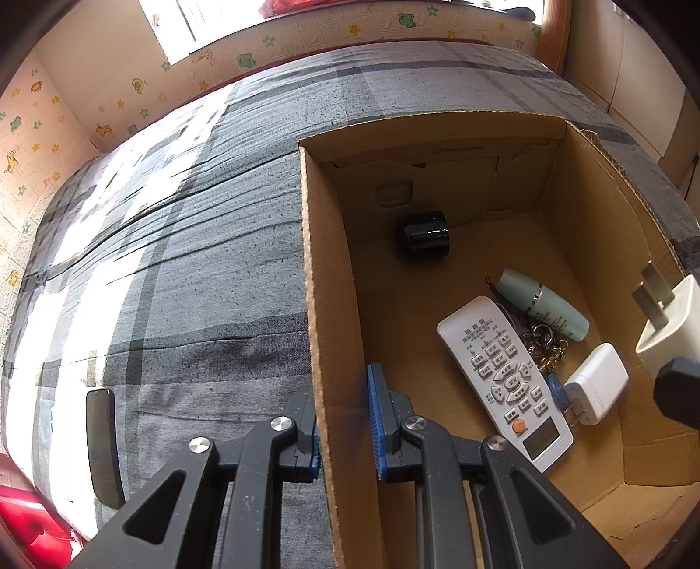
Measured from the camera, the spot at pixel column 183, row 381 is 0.211m away.
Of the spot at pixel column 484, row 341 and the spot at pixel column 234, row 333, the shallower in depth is the spot at pixel column 484, row 341.
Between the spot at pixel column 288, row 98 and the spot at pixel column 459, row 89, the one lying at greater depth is the spot at pixel column 288, row 98.
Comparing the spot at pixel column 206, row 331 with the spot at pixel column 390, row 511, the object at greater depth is the spot at pixel column 206, row 331.
